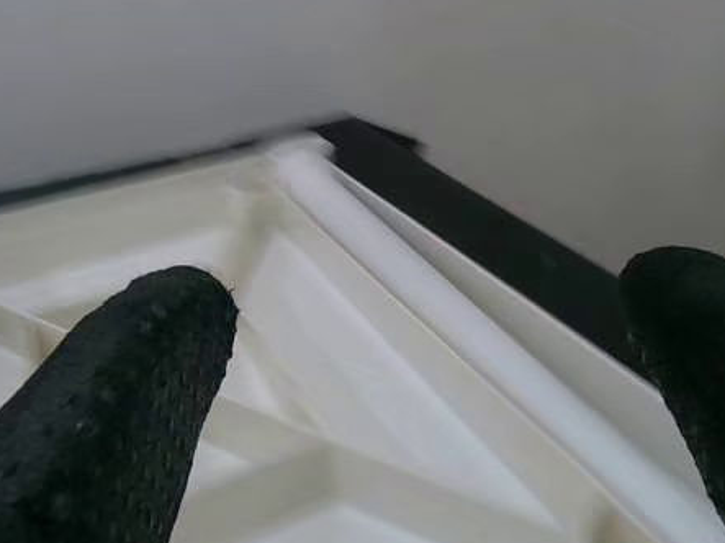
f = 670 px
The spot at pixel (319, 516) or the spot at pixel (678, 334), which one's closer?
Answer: The spot at pixel (678, 334).
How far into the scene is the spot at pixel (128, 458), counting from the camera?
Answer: Approx. 0.068 metres.
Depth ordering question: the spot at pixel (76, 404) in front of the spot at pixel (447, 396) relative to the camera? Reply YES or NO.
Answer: YES.
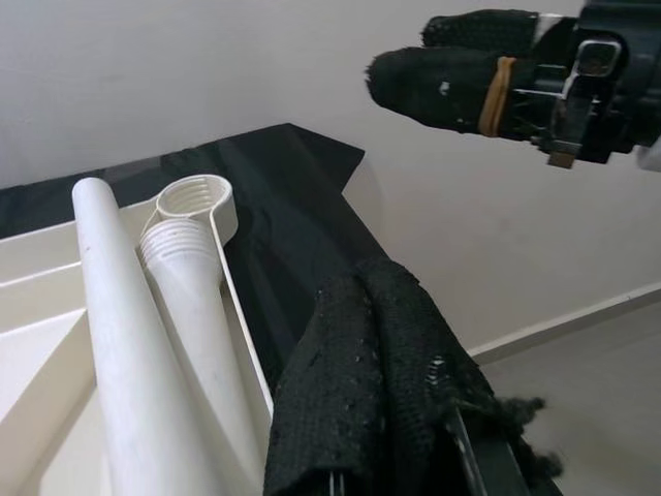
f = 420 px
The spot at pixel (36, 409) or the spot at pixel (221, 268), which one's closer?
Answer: The spot at pixel (36, 409).
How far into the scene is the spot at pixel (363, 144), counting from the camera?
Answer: Approx. 0.477 metres.
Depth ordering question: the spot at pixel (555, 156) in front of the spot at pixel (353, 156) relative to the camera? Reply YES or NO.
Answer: YES.
